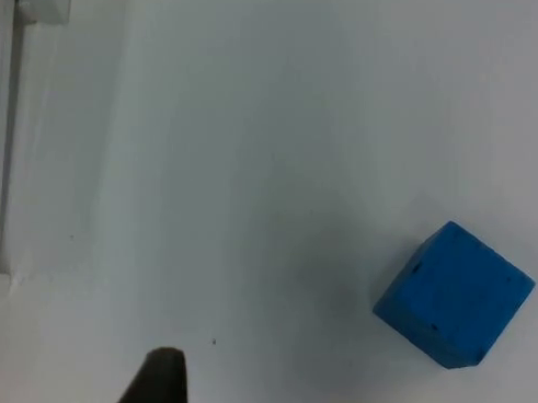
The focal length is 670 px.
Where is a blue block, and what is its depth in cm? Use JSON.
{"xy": [458, 294], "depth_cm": 31.0}
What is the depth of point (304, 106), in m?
0.394
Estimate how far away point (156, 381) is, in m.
0.103
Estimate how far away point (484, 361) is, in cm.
35.1
